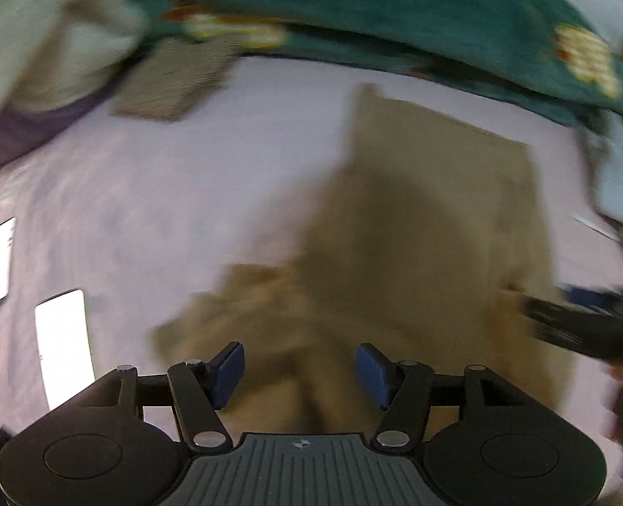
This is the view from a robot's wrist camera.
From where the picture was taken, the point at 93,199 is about 38.6 centimeters away.
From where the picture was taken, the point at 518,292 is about 33.5 centimeters away.
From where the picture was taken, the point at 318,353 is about 29.4 centimeters away.
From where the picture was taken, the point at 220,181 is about 40.5 centimeters away.
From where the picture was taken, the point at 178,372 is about 8.8 centimeters away.
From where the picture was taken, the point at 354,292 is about 32.4 centimeters away.
